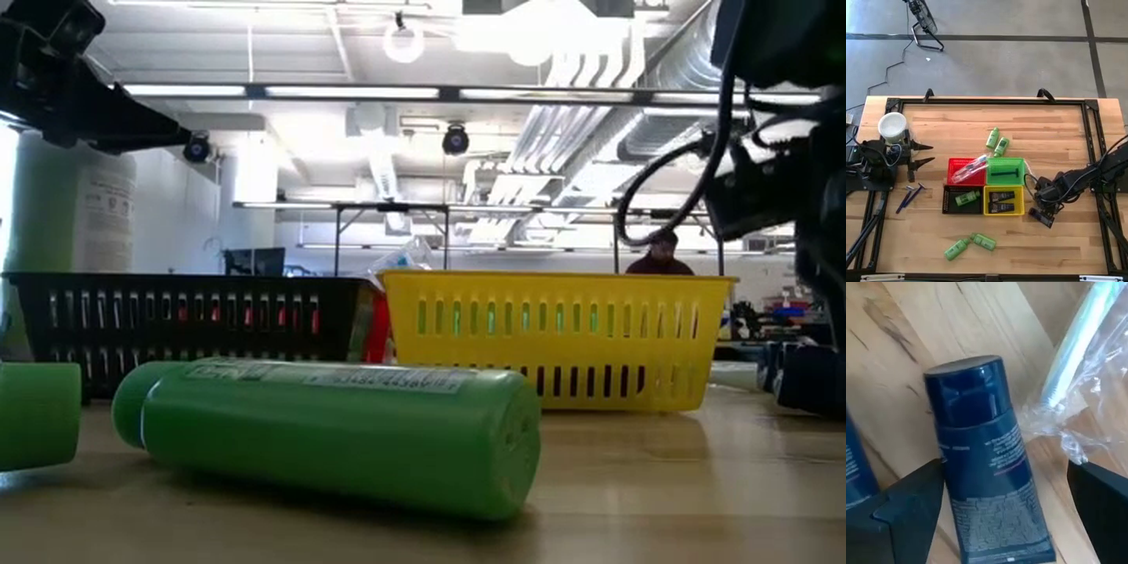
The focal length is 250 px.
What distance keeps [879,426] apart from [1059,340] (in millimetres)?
86

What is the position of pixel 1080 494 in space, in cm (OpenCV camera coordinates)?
(3.5, 2.7, 9.4)

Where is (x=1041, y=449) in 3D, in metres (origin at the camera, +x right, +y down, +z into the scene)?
(0.025, 0.012, 0.116)

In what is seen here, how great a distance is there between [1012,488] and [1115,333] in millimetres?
74

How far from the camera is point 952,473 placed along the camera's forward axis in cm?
9.5

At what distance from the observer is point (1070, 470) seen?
0.10 m

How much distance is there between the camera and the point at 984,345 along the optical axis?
10.4cm

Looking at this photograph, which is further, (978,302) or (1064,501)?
(1064,501)

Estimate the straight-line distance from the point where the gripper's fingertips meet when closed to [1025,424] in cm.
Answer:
1.9

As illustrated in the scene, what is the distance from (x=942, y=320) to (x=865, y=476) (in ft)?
0.24

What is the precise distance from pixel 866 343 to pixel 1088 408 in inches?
3.88

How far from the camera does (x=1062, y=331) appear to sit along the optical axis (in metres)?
0.10

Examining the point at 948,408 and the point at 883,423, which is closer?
the point at 948,408

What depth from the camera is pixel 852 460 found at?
0.328 ft

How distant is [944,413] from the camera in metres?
0.09

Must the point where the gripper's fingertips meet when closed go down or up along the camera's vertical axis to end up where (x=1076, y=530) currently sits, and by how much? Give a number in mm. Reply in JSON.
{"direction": "down", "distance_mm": 35}

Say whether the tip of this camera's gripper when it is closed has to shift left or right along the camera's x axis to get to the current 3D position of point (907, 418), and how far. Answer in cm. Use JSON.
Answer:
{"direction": "left", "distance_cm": 4.6}

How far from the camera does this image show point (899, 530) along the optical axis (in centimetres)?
6.2

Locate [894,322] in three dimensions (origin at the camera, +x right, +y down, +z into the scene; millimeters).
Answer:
(-38, -41, 103)

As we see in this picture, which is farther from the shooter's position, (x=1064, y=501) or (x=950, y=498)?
(x=1064, y=501)

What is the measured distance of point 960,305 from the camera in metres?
0.10

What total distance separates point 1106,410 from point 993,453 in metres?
0.06

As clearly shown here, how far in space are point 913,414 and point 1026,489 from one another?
0.06 meters

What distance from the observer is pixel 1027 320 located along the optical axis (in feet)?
0.33

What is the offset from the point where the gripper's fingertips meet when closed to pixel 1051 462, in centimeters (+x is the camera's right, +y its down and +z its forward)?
(1.9, 0.0, 0.8)
